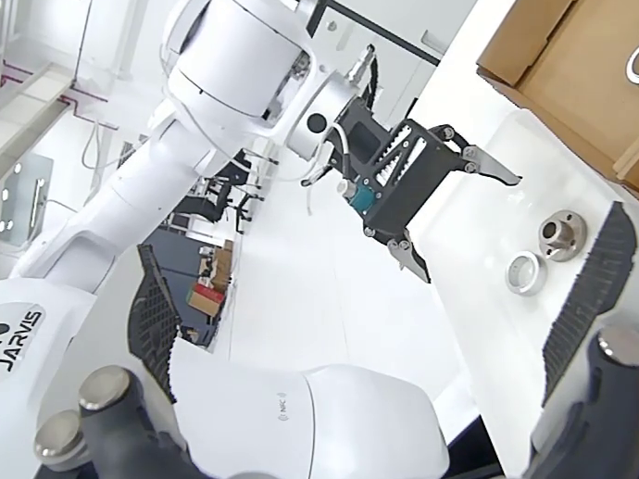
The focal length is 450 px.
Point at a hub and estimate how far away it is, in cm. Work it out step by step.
Position in the image: (559, 233)
Opposite edges: (563, 210), (563, 261)
Apparent size = 261 - 210 = 51 px
Real size ≈ 5.4 cm
Depth = focal length · real size / apparent size = 450 · 5.4 / 51 = 47.6 cm
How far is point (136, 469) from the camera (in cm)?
6.2
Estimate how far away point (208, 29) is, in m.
0.32
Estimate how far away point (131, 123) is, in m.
6.06
